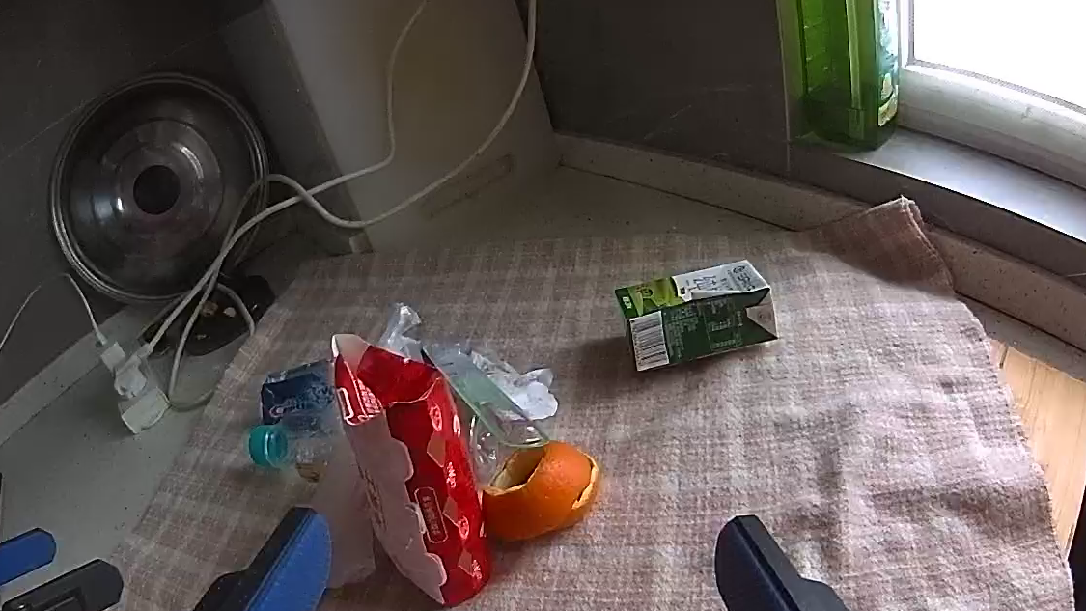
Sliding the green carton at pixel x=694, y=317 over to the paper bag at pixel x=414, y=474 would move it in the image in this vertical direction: down.
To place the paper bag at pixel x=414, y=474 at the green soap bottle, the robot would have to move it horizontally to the right in the image.
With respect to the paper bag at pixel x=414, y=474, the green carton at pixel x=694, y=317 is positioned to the right in the frame.
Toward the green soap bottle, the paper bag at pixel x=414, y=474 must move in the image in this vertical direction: up.
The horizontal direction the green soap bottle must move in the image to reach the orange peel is left.
